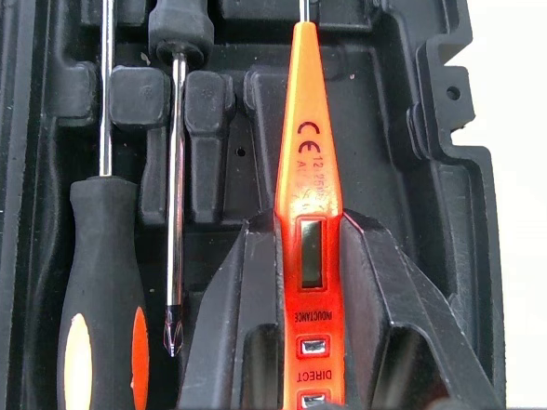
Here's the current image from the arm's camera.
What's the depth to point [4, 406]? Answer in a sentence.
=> I'd estimate 9.4cm.
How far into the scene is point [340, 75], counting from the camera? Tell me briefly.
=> Estimated at 14.0cm.
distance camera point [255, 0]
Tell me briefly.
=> 12.7cm.
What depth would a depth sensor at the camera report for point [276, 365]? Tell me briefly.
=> Somewhere near 6.1cm.
